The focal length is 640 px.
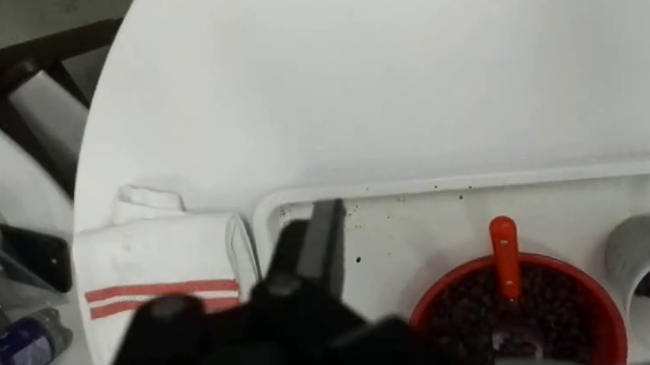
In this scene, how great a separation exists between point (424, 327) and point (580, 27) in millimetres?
247

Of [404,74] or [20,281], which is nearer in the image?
[404,74]

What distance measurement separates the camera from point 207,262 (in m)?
0.499

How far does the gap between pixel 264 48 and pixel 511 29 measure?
185mm

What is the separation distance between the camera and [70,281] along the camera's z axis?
2.754ft

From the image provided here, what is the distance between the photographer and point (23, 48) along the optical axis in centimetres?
97.1

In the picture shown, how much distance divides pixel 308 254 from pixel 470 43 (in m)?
0.365

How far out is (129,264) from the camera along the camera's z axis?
52.3 centimetres

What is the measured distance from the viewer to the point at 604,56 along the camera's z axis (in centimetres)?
44.2

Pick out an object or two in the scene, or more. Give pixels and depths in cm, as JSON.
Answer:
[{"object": "jar", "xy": [635, 259], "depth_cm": 42.7}, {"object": "spoon", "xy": [506, 255], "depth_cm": 43.0}, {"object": "red bowl", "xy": [611, 323], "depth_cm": 43.1}]

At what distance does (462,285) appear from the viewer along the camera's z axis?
0.474 meters

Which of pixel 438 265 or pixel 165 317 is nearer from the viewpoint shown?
pixel 165 317

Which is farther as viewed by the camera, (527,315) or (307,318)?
(527,315)

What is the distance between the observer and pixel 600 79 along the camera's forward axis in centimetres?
44.8

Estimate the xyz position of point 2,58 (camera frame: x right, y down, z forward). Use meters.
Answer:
(-0.441, -0.172, 0.927)

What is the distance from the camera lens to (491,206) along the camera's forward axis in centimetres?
49.2

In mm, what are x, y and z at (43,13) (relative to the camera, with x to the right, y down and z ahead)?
(-605, -370, 1446)

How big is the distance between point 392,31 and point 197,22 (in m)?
0.148
